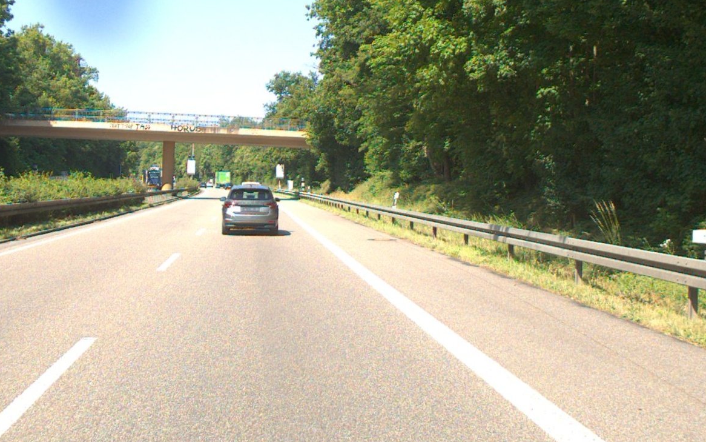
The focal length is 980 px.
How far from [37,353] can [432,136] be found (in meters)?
39.5

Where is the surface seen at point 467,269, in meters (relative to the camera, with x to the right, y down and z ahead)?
(2.11, 0.86, 18.48)

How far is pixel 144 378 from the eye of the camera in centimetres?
771

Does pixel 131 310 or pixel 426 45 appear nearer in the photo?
pixel 131 310

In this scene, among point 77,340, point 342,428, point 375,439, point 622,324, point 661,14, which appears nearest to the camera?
point 375,439

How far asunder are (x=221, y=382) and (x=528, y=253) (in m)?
14.4

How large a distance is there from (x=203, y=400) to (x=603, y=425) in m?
2.72

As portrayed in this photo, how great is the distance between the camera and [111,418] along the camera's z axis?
640 centimetres

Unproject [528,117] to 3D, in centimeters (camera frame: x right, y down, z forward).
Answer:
(512, -289, 2913)

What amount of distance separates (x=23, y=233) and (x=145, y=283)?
40.7 ft

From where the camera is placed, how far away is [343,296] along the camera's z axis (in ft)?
45.8

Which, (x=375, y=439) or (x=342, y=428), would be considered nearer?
(x=375, y=439)

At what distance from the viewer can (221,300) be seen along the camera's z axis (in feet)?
42.8

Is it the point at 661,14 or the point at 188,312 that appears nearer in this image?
the point at 188,312

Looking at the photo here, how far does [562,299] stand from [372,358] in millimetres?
5620

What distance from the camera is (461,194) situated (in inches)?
1441

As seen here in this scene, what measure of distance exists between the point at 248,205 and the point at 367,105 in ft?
124

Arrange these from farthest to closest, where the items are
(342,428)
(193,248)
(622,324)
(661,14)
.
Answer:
(193,248) → (661,14) → (622,324) → (342,428)

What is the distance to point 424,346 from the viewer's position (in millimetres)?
9647

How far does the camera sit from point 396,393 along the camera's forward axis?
7473mm

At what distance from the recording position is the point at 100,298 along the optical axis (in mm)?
12862

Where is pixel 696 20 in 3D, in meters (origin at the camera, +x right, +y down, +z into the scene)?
(6.13, -3.43, 17.93)

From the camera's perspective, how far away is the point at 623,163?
22035mm
